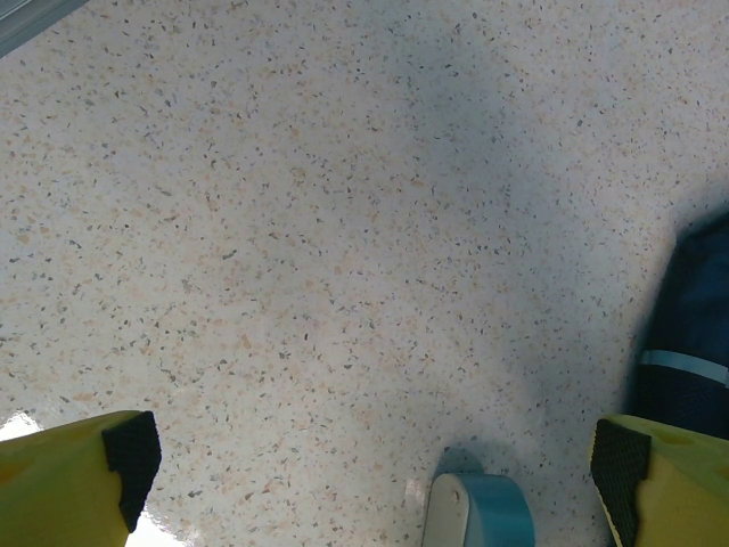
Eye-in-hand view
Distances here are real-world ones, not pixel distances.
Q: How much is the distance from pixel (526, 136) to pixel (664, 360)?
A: 17.0cm
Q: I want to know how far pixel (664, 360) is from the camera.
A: 28.4cm
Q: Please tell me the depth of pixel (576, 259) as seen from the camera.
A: 29.1cm
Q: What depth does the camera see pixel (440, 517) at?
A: 23.4cm
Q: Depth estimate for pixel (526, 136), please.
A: 28.1cm
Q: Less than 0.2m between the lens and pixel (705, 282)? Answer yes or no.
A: no
